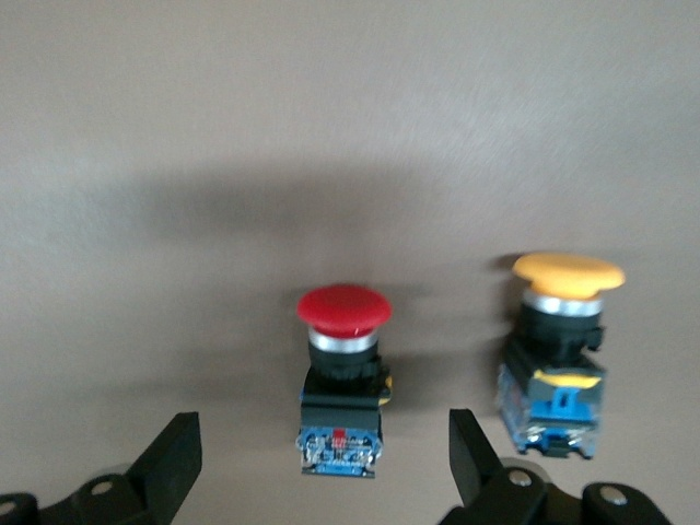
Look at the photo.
Tell me how far it is between the orange-capped button at (557,350) and the red button at (342,377). In mm, please. 84 mm
Quick sanity check: the orange-capped button at (557,350) more than 300 mm out from the camera? Return a boolean. false
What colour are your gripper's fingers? Black.
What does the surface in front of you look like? It is a plain, smooth, greyish surface with soft shadows on it.
What's the camera's distance to the red button at (342,377)? In mm, please. 172 mm
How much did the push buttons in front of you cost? I can't tell from the photo.
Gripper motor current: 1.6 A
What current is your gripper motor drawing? My gripper motor is drawing 1.6 A.
